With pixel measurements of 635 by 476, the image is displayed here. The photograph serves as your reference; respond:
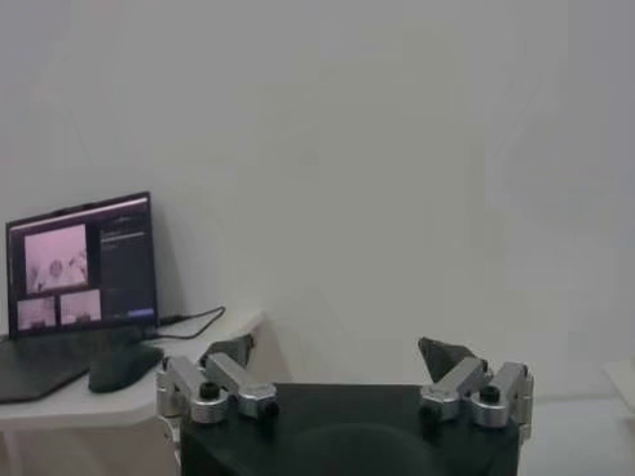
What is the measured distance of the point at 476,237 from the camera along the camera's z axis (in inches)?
26.94

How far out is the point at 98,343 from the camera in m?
0.721

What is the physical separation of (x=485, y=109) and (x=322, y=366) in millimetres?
513

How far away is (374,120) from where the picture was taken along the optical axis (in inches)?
28.18

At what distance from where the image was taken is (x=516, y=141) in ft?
2.163

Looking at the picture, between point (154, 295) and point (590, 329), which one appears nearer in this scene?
point (590, 329)

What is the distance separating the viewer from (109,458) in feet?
3.012

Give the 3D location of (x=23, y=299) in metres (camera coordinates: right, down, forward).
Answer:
(-0.613, 0.128, 0.884)

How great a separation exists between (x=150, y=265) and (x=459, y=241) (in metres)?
0.556

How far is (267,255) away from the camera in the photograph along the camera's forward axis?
30.84 inches

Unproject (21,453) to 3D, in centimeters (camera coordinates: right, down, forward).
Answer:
(-69.5, 50.4, 98.6)

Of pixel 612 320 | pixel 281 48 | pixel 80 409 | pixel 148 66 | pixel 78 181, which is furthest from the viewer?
pixel 78 181

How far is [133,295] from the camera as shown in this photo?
0.800 meters

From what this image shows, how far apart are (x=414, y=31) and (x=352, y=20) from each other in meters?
0.106

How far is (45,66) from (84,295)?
482 mm

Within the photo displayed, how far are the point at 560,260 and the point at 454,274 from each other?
0.523 feet

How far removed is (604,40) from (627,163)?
0.598 ft

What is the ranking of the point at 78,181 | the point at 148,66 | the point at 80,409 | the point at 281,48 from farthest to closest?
the point at 78,181 > the point at 148,66 > the point at 281,48 > the point at 80,409

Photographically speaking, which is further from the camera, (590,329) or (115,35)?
(115,35)

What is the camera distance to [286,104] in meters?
0.755

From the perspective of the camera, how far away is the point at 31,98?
901 mm

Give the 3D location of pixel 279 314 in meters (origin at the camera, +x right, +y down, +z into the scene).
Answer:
(-0.069, 0.141, 0.785)
